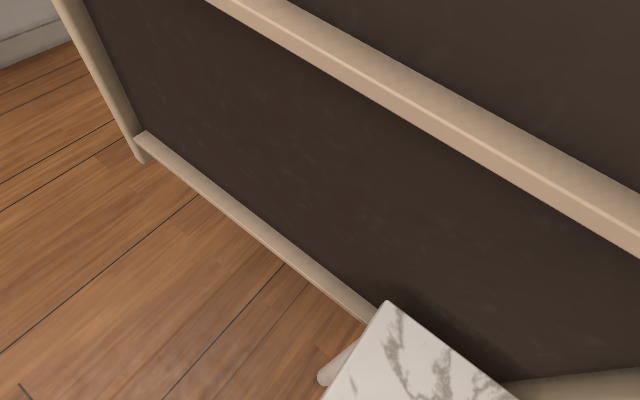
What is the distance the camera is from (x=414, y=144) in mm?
353

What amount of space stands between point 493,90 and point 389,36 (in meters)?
0.099

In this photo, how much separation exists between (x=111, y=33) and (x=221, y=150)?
0.970 feet

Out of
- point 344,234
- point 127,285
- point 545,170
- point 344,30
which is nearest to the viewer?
point 545,170

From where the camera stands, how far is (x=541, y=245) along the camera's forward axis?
13.26 inches

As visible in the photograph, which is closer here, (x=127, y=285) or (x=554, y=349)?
(x=554, y=349)

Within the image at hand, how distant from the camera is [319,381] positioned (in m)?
1.158

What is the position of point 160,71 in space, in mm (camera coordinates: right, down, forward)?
(-292, -235, 608)

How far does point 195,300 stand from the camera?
1.280 meters

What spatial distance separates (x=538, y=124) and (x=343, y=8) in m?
0.194

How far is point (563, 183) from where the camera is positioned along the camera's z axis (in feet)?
0.810

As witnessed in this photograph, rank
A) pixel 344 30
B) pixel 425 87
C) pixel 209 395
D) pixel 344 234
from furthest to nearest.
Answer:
pixel 209 395, pixel 344 234, pixel 344 30, pixel 425 87

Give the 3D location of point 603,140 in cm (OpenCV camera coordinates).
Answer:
(20.7, -4.3, 24.2)

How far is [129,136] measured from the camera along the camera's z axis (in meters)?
0.882

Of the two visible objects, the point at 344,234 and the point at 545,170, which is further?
the point at 344,234

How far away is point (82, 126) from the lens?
65.03 inches

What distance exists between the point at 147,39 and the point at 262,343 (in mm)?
1046

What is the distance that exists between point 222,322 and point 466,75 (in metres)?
1.229

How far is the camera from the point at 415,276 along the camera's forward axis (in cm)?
52.5

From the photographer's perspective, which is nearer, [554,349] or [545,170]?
[545,170]

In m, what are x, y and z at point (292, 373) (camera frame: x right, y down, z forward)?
(-0.098, 0.621, 1.189)

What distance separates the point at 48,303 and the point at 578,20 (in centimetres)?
160.4

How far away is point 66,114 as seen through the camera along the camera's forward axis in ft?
5.509
